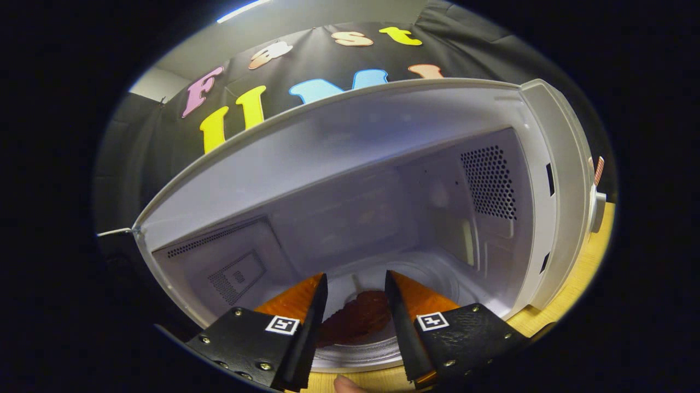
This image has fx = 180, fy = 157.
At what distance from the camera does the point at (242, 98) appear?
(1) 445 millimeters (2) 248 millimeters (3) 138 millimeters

(1)

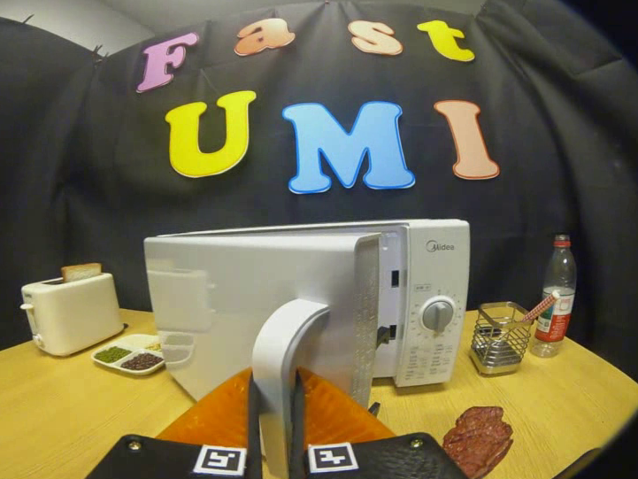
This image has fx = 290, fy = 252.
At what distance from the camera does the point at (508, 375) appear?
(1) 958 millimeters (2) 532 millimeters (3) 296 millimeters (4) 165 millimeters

(3)

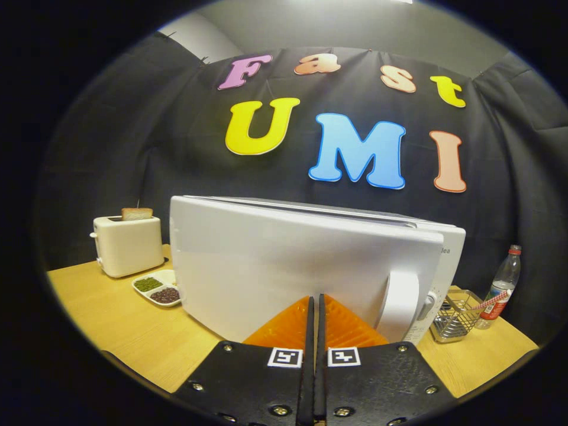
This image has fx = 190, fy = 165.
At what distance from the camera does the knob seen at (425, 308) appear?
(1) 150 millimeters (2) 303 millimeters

(1)

